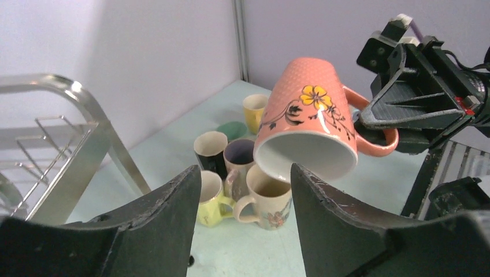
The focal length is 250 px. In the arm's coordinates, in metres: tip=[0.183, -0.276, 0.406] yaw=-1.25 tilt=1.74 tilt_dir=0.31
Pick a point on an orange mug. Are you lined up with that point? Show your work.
Orange mug: pixel (294, 108)
Spot straight below the gripper: below the picture
Gap right in the picture: about 0.039 m
Gap up in the picture: about 0.053 m
Picture right, in the arm's axes = (cos(yaw), sin(yaw)) = (cos(-1.25), sin(-1.25)) = (0.315, -0.949)
Picture up, in the arm's axes = (-sin(yaw), cos(yaw)) = (0.949, 0.315)
Move = gap right * picture right + gap up * picture up = 0.039 * (0.315, -0.949) + 0.053 * (0.949, 0.315) = (0.063, -0.020) m
New position = tip + move = (0.183, -0.276) + (0.063, -0.020) = (0.246, -0.296) m
Length of the move = sqrt(0.063^2 + (-0.020)^2) = 0.066 m
Lined up (within 0.02 m)? 0.066 >= 0.02, so no
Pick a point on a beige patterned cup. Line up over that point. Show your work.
Beige patterned cup: pixel (266, 190)
Spot straight below the gripper: below the picture
Gap right in the picture: about 0.016 m
Gap up in the picture: about 0.225 m
Picture right, in the arm's axes = (cos(yaw), sin(yaw)) = (cos(-1.25), sin(-1.25)) = (0.315, -0.949)
Picture up, in the arm's axes = (-sin(yaw), cos(yaw)) = (0.949, 0.315)
Move = gap right * picture right + gap up * picture up = 0.016 * (0.315, -0.949) + 0.225 * (0.949, 0.315) = (0.219, 0.056) m
New position = tip + move = (0.183, -0.276) + (0.219, 0.056) = (0.402, -0.220) m
Length of the move = sqrt(0.219^2 + 0.056^2) = 0.226 m
Lined up before the move (within 0.02 m)? 0.226 >= 0.02, so no
